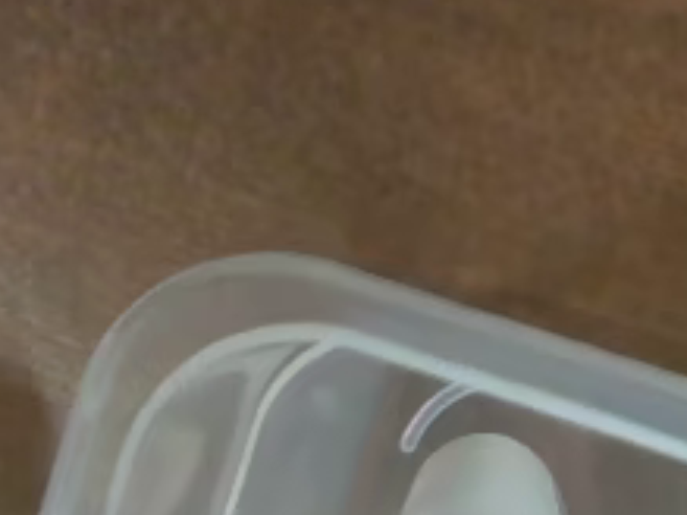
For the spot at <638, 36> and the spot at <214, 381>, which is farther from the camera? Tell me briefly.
The spot at <638, 36> sits farther back.

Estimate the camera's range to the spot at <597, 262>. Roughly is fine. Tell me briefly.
The camera is 7 inches from the spot at <597, 262>.

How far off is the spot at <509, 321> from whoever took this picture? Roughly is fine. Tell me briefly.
Its depth is about 7 inches.

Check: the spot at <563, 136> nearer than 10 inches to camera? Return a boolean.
true

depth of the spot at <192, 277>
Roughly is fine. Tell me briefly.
8 inches or so.

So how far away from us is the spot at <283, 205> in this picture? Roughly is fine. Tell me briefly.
The depth is 8 inches.

